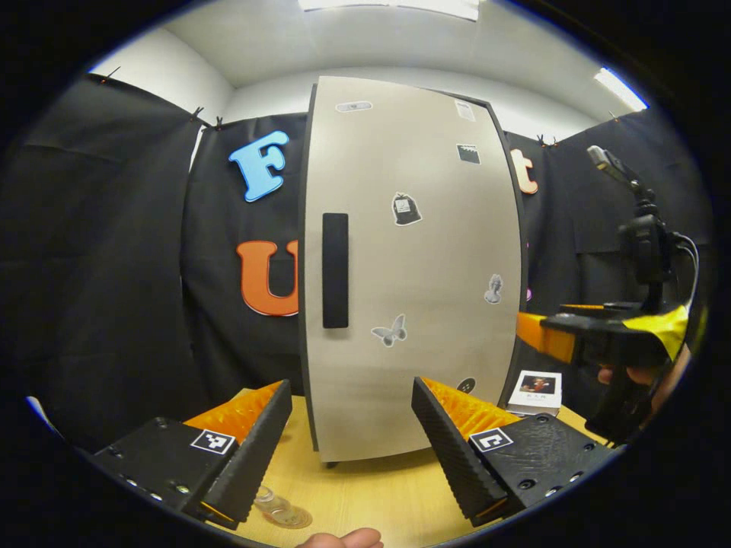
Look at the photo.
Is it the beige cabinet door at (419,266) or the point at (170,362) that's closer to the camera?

the beige cabinet door at (419,266)

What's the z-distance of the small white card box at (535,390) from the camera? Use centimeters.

It's roughly 45.6 cm from the lens.

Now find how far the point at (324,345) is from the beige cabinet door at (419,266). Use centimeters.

I get 17.9 cm.

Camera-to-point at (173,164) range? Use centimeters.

About 61.4 cm from the camera.

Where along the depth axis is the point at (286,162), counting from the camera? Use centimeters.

The point at (286,162) sits about 79.0 cm away.

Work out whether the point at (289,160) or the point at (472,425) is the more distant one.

The point at (289,160) is deeper.

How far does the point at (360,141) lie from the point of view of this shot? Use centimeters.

About 31.5 cm.

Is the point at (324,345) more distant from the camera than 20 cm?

Yes

